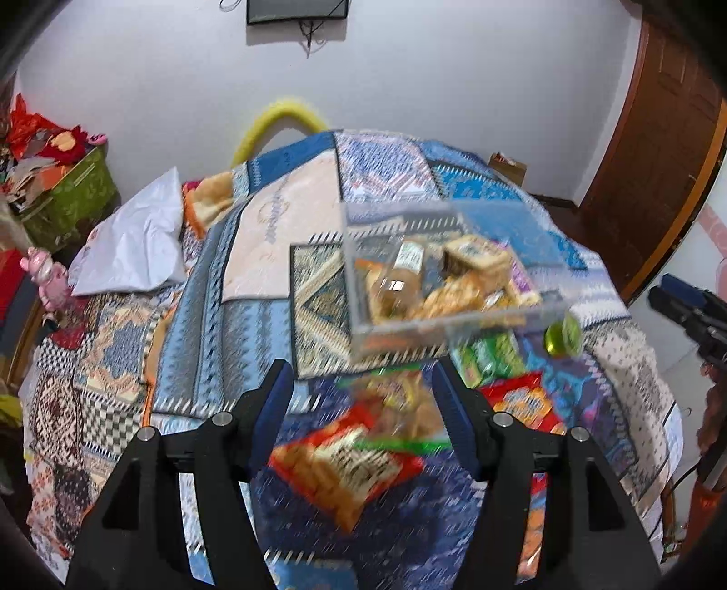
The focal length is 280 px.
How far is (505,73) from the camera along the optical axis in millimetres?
950

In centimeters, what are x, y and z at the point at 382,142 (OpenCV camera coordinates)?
(3.5, -30.0, 49.8)

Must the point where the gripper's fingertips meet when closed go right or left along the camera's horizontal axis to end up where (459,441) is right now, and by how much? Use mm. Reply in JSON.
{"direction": "right", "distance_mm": 30}

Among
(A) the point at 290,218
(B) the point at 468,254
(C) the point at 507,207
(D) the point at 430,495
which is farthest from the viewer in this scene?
(A) the point at 290,218

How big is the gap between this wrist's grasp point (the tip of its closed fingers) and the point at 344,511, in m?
0.117

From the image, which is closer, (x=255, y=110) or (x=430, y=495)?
(x=430, y=495)

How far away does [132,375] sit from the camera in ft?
1.210

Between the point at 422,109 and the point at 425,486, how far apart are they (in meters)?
1.417

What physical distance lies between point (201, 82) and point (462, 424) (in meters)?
1.393

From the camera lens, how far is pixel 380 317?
0.274m

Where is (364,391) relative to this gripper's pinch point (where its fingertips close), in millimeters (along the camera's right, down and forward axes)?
(0, 45, 87)

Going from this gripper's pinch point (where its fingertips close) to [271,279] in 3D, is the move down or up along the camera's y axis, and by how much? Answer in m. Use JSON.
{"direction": "up", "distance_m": 0.052}

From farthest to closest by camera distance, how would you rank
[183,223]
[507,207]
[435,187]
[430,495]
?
[183,223], [435,187], [507,207], [430,495]

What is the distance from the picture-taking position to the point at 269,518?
0.173 m

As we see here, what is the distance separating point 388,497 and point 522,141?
1.805 m

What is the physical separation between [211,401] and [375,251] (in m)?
0.269

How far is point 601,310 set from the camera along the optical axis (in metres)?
0.319

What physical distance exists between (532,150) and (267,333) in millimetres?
1825

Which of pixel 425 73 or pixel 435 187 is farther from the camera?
pixel 425 73

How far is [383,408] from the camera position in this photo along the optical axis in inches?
7.90

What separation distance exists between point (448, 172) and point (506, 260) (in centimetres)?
27.6

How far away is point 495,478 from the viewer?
0.052 m

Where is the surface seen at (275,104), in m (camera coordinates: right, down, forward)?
(-0.392, -0.833, 0.979)

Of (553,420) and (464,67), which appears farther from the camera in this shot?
(464,67)

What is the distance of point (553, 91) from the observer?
1006mm

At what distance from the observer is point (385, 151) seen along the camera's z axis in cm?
47.2

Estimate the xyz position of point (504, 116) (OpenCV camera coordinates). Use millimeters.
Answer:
(766, -966, 1163)
